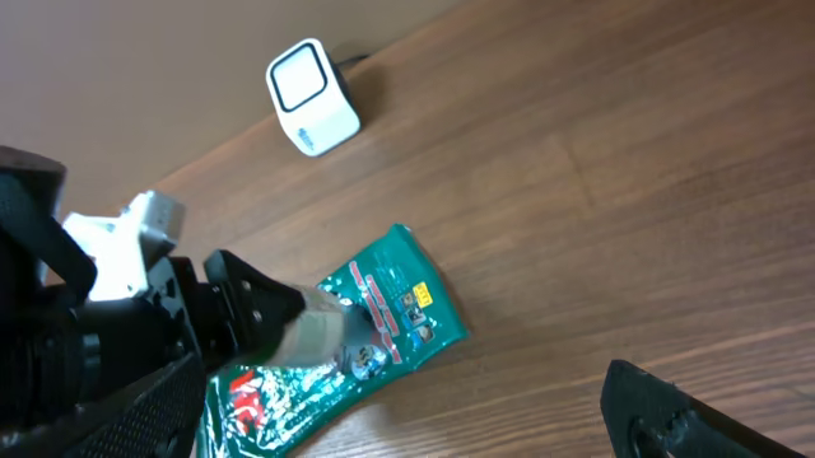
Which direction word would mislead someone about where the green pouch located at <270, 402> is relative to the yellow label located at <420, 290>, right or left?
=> right
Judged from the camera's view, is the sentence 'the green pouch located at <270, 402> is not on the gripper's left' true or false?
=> false
